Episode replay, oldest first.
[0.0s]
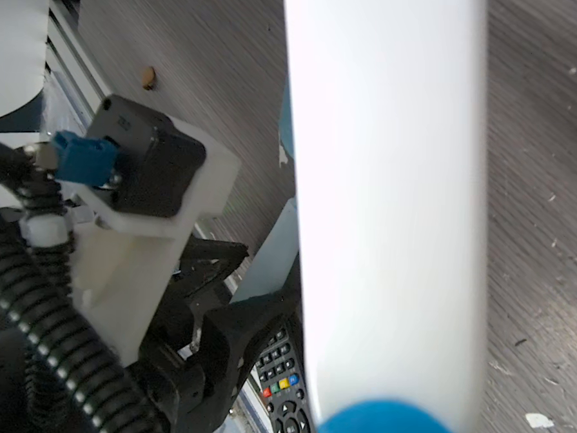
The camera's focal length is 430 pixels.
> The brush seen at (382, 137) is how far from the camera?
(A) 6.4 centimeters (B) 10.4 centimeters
A
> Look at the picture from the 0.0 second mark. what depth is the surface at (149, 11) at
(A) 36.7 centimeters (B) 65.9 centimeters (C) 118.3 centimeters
A
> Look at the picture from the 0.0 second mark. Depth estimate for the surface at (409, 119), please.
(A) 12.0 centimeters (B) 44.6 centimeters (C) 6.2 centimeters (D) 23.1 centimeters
C
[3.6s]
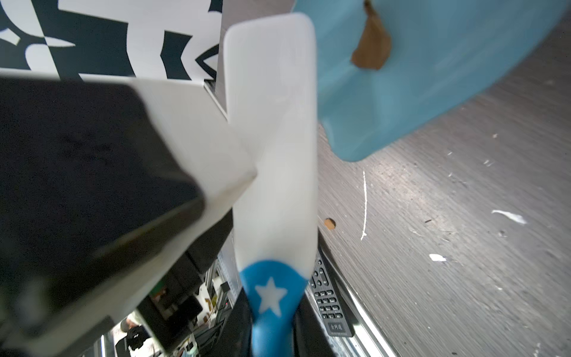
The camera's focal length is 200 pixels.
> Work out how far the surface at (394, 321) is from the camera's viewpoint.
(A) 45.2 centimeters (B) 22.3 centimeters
B
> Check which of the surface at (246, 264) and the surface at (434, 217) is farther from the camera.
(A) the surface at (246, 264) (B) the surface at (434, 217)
B
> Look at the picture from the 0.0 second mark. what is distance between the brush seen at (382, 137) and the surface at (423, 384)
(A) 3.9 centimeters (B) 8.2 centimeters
A
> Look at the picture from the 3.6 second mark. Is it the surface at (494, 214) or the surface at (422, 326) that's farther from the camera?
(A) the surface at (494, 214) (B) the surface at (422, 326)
B
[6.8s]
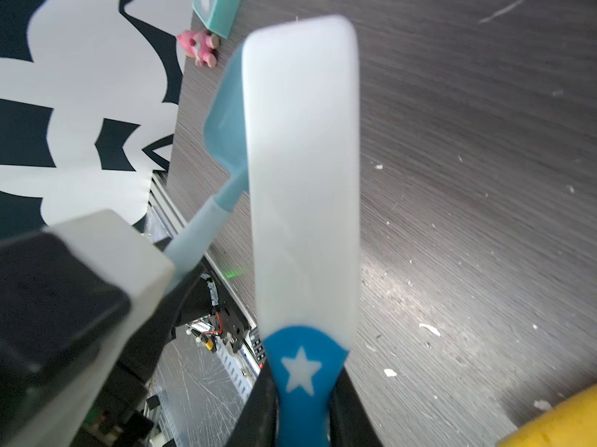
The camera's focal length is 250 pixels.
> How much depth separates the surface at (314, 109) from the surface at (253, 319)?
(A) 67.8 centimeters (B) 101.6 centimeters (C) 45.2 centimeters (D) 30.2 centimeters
D
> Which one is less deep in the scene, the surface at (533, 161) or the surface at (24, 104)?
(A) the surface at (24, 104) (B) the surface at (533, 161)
B
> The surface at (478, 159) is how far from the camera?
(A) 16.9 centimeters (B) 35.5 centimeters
A
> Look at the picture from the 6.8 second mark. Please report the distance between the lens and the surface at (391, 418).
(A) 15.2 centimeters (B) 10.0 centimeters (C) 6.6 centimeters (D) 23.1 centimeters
D
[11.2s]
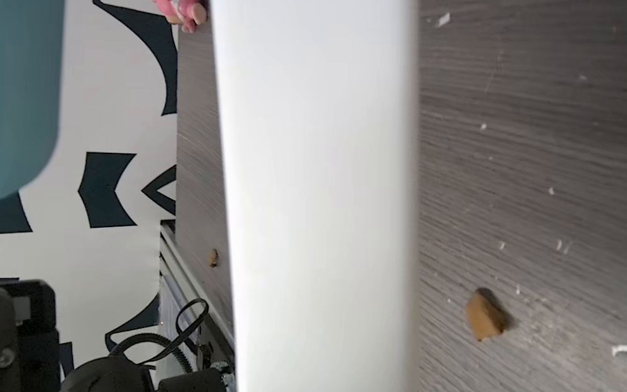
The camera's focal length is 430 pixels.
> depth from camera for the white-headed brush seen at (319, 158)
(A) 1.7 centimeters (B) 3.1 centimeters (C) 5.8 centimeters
C
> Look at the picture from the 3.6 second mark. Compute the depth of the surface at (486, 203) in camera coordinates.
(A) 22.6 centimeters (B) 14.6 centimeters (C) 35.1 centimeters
B
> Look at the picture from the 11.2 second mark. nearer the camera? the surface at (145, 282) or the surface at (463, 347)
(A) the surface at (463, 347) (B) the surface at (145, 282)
A
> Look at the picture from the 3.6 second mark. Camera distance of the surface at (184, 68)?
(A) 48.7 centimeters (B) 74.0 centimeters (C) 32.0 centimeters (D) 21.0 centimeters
A
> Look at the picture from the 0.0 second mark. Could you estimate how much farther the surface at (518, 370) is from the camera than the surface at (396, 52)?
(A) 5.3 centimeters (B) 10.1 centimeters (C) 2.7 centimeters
B
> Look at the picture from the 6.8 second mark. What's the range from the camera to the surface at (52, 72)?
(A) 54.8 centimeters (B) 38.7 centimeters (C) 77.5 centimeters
B
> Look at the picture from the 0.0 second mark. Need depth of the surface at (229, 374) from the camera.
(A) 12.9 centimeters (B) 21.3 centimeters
B
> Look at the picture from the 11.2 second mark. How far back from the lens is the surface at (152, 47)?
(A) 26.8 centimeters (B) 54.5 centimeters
B
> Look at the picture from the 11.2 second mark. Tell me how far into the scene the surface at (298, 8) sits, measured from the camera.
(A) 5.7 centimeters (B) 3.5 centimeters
A
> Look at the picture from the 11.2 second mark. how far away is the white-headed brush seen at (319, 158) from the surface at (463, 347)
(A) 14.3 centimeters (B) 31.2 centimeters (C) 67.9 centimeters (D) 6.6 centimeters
A
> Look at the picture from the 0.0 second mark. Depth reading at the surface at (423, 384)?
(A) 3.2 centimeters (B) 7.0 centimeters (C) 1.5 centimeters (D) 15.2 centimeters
B
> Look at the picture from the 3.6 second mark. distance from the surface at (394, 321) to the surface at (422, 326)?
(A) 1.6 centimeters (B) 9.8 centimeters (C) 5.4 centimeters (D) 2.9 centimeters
D
